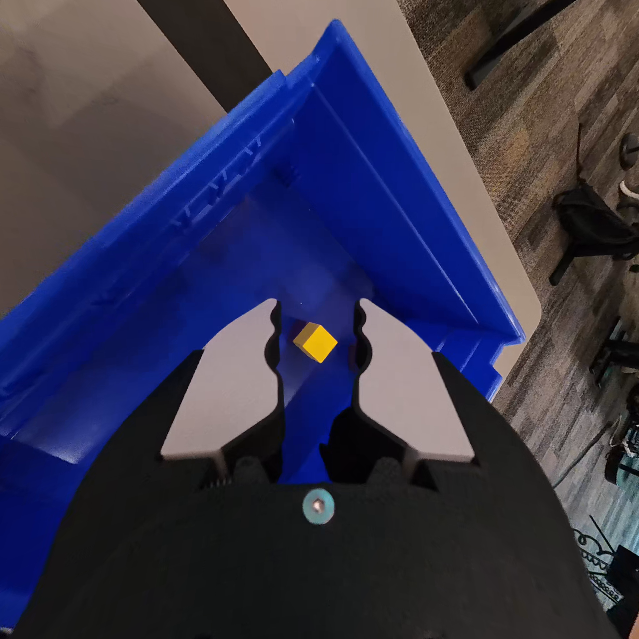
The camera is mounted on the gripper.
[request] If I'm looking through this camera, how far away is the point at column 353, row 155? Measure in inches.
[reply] 5.9 inches.
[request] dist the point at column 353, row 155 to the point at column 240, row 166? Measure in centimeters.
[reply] 6.3 centimeters.
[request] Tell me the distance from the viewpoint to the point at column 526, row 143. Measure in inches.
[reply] 57.5 inches.
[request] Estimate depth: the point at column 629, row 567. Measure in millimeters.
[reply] 920 millimeters.
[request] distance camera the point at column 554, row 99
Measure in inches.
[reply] 60.1 inches.
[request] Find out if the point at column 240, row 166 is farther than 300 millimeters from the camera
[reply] No.
